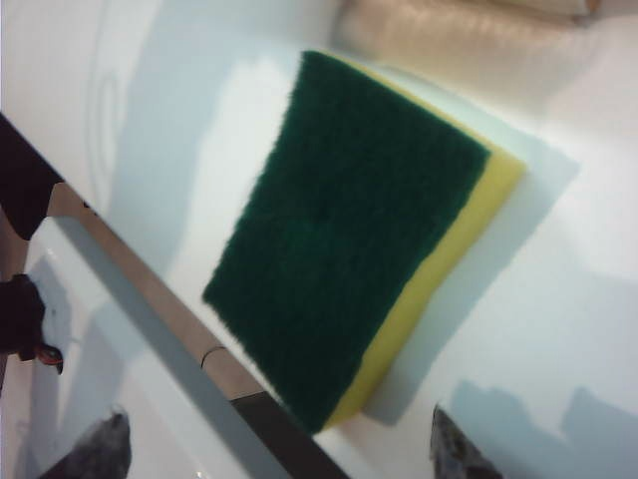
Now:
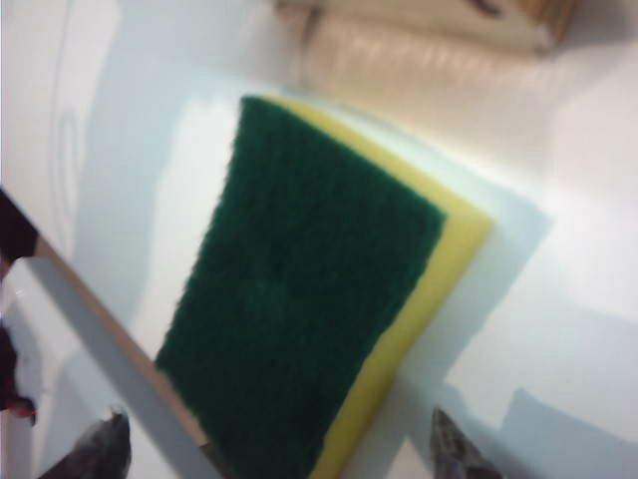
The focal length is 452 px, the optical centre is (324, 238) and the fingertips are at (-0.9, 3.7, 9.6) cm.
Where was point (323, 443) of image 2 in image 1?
[359, 365]
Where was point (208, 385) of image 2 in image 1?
[254, 312]
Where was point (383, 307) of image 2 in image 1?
[427, 234]
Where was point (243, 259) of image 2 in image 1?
[293, 200]
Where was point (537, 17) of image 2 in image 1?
out of view
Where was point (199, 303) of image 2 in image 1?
[248, 242]
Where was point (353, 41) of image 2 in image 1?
[401, 9]
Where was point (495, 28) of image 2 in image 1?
out of view
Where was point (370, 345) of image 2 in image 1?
[410, 273]
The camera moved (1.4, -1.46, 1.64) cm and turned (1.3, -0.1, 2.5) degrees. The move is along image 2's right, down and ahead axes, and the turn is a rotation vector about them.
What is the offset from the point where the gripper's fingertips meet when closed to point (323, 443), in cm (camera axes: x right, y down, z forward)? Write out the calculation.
Same point in image 1: (359, 365)
Lens distortion: small
Without the rotation = (359, 365) rotated by (-1.3, 0.1, -2.5) degrees = (366, 374)
Parallax in y = 374 - 443 = -69 px
Pixels from centre = 374 - 238 = 136 px
Depth = (focal length * move down - pixels from centre * move ahead) / parallax = (452 * (-1.46) - 136 * 1.64) / (-69) = (-659.92 - 223.04) / (-69) = -882.96 / (-69) = 12.8 cm
Right of the camera = (x - centre x) * depth / focal length = (323 - 324) * 12.8 / 452 = 0.0 cm
Down from the camera = (y - centre y) * depth / focal length = (443 - 238) * 12.8 / 452 = 5.8 cm
From the fingertips = (right, down, depth) - fingertips = (0.0, 5.8, 12.8) - (-0.9, 3.7, 9.6) = (0.9, 2.1, 3.2) cm
Between the fingers? no
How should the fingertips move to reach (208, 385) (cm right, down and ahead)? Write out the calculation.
Same point in image 1: (254, 312)
Lens distortion: small
Without the rotation = (254, 312) rotated by (-1.3, 0.1, -2.5) degrees = (258, 326)
Parallax in y = 326 - 385 = -59 px
Pixels from centre = 326 - 238 = 88 px
Depth = (focal length * move down - pixels from centre * move ahead) / parallax = (452 * (-1.46) - 88 * 1.64) / (-59) = (-659.92 - 144.32) / (-59) = -804.24 / (-59) = 13.6 cm
Right of the camera = (x - centre x) * depth / focal length = (208 - 324) * 13.6 / 452 = -3.5 cm
Down from the camera = (y - centre y) * depth / focal length = (385 - 238) * 13.6 / 452 = 4.4 cm
From the fingertips = (right, down, depth) - fingertips = (-3.5, 4.4, 13.6) - (-0.9, 3.7, 9.6) = (-2.6, 0.7, 4.0) cm
Between the fingers? no
